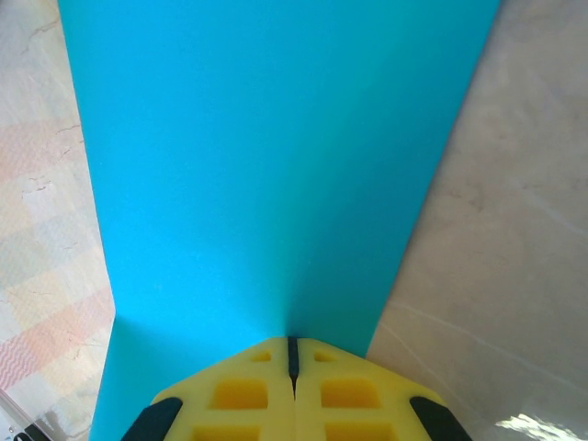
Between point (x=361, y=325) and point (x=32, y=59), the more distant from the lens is point (x=32, y=59).
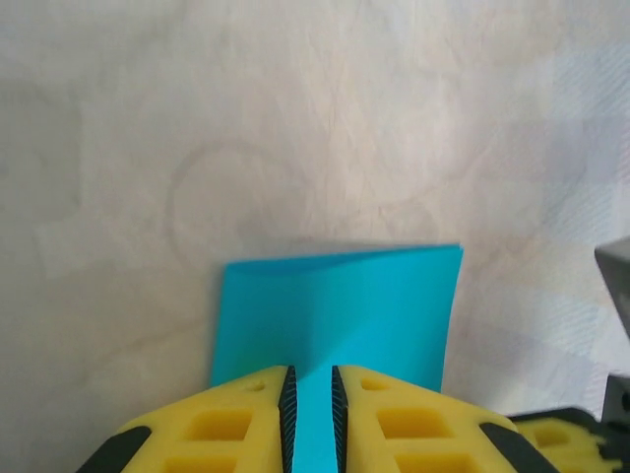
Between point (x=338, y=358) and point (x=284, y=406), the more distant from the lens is point (x=338, y=358).
